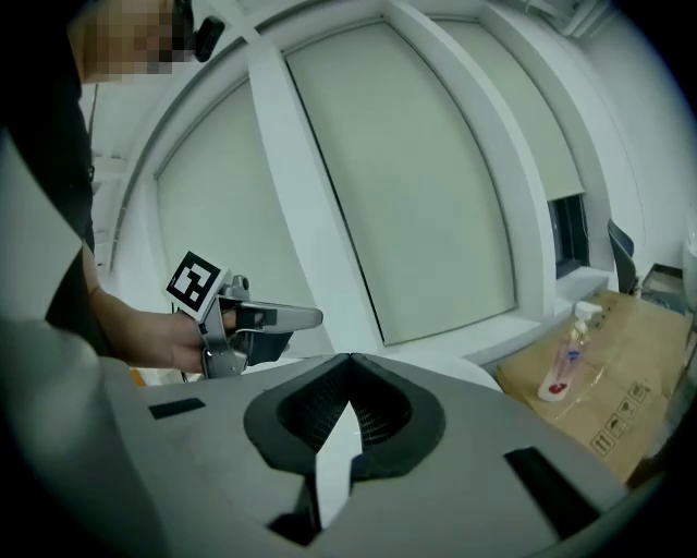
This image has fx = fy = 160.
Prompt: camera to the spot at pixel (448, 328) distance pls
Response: approximately 79.5 cm

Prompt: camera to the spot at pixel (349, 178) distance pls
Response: approximately 73.8 cm

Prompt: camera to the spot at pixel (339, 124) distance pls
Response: approximately 67.8 cm

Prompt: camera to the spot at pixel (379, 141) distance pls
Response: approximately 67.0 cm

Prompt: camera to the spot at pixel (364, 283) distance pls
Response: approximately 84.0 cm

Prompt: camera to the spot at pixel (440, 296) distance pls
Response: approximately 77.5 cm

